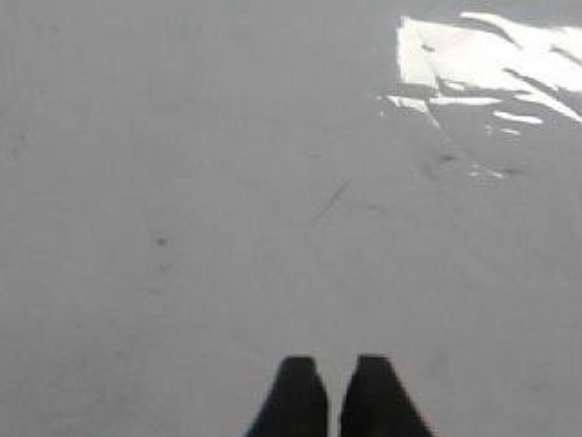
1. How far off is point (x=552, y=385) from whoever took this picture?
0.261 m
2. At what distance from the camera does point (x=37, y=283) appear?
0.269 m
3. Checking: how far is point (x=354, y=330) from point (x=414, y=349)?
0.018 m
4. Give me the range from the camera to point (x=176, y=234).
0.273 m
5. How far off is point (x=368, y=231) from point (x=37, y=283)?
0.099 m
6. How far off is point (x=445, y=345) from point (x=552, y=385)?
0.033 m
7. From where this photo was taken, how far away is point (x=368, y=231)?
0.273 m
